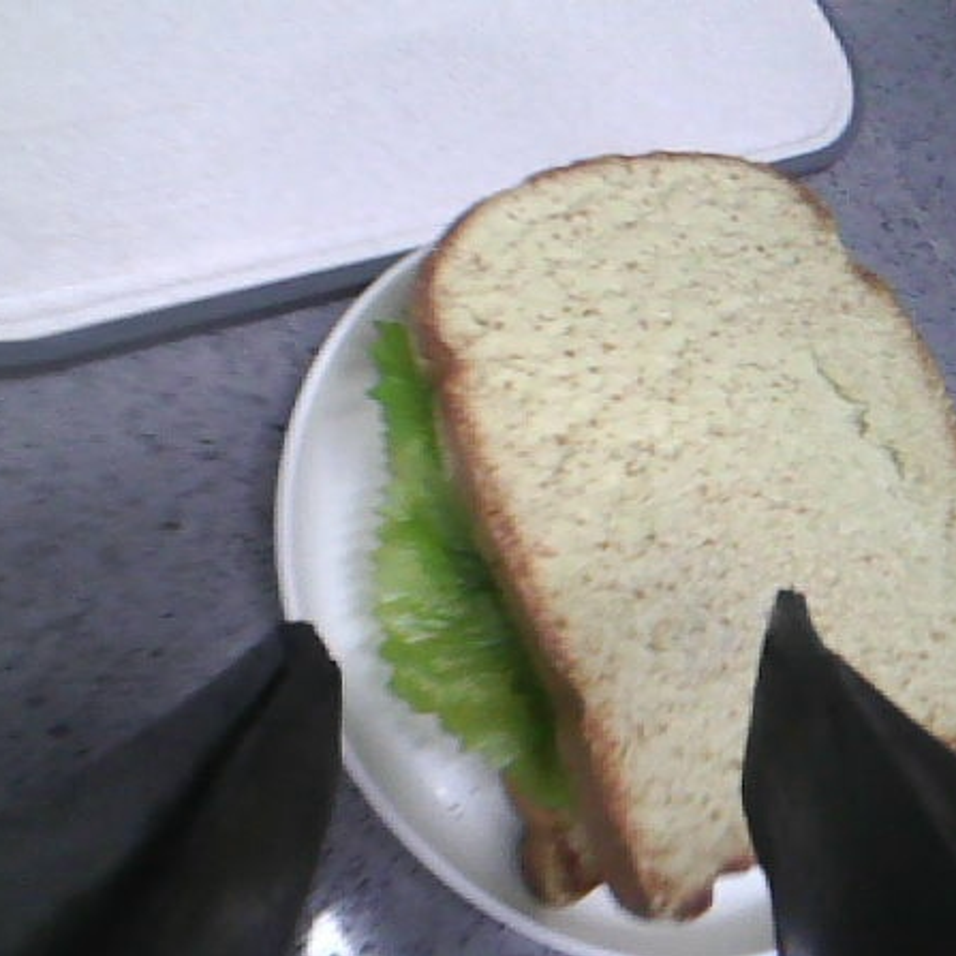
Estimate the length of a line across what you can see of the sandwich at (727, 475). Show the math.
Actual span ≈ 13.4 cm
Endpoints: (394, 675), (928, 355)
Apparent span = √((928 - 394)² + (675 - 355)²) = 623 px
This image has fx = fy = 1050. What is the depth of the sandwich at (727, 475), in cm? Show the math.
Depth = focal length · actual span / apparent span = 1050 · 13.4 / 623 = 22.6 cm
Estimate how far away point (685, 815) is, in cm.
18.7
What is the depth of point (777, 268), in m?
0.23
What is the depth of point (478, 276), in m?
0.20
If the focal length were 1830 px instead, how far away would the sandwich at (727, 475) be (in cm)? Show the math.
Depth = focal length · actual span / apparent span = 1830 · 13.4 / 623 = 39.4 cm
